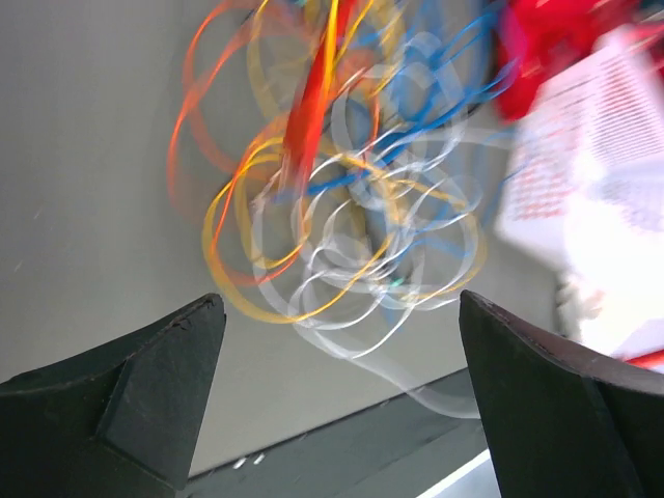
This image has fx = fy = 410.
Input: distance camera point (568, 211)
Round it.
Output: approx. 39 centimetres
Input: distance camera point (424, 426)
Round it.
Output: approx. 42 centimetres
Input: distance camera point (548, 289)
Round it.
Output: approx. 60 centimetres
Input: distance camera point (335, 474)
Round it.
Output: approx. 35 centimetres
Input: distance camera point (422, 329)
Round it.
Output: approx. 42 centimetres
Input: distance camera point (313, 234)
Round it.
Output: approx. 32 centimetres
